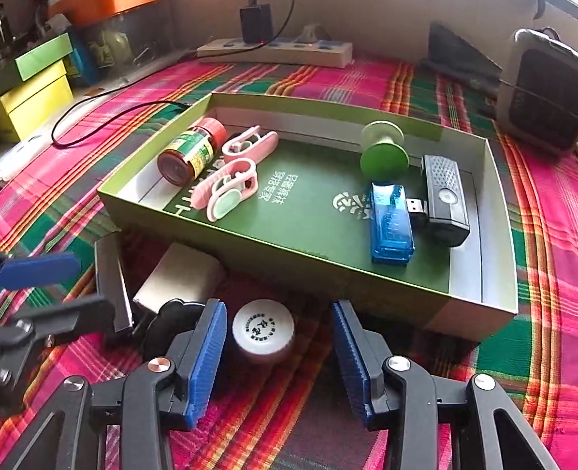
Of the green box near (485, 310) and the black dongle near (447, 198), the lower depth value goes to the green box.
The spot at pixel (297, 60) is at a depth of 15.3 inches.
Of the pair the green suction holder near (384, 155) and the power strip near (278, 49), the one farther out is the power strip.
The white charger near (181, 281) has a depth from the camera of 5.4 inches.
Seen from the camera, the dark flat bar near (113, 281) lies at a depth of 5.9 inches.
How much farther the blue USB stick near (391, 227) is than the white-capped bottle near (263, 329) from the camera: 1.4 inches.
